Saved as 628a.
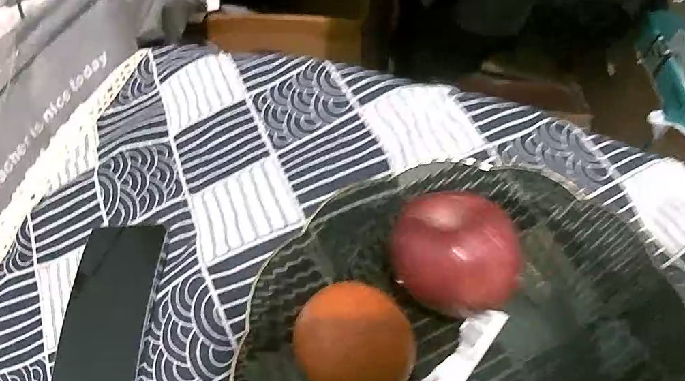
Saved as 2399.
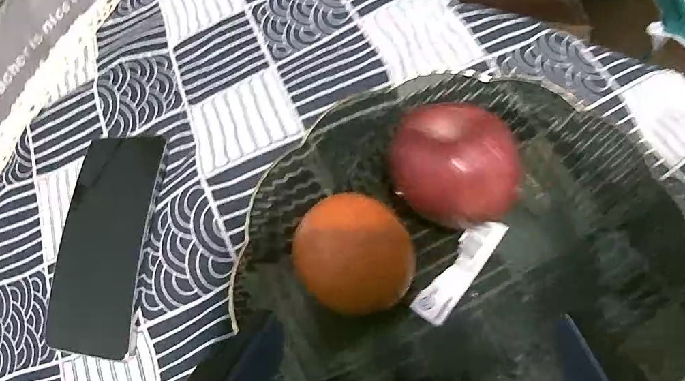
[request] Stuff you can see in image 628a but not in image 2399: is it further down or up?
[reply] up
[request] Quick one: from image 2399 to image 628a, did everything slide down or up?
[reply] down
